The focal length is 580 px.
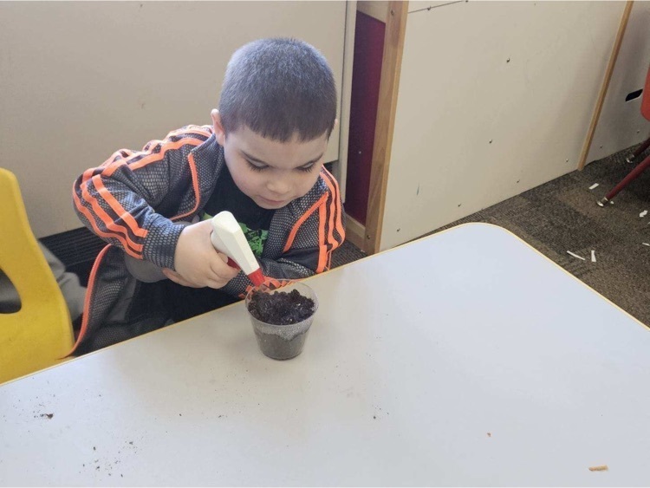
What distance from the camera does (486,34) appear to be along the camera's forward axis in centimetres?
174

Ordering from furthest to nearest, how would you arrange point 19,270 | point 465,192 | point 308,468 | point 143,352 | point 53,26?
point 465,192
point 53,26
point 19,270
point 143,352
point 308,468

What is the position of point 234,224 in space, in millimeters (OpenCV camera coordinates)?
(-99, -21, 635)

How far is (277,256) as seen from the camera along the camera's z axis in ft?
3.08

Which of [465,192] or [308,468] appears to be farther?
[465,192]

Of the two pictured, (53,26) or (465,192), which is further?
(465,192)

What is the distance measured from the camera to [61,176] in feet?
4.57

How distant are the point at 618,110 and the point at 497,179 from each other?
715 millimetres

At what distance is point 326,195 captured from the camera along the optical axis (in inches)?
35.8

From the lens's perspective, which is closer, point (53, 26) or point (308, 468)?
point (308, 468)

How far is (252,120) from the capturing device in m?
0.72

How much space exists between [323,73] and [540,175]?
71.6 inches

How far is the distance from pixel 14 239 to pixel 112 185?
31cm

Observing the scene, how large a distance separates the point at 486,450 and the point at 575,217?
1.78 m

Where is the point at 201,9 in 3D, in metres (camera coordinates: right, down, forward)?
(-0.29, -0.55, 1.37)

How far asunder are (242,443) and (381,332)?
0.79 feet

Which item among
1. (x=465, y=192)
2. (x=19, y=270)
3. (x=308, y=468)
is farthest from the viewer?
(x=465, y=192)

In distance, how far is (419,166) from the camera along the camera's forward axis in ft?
6.16

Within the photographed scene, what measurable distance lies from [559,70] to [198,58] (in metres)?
1.32

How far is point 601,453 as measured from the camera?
2.09 ft

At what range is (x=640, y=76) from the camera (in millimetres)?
2402

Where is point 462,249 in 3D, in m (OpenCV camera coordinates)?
(0.22, 0.01, 0.92)

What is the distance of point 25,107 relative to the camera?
1.27 metres
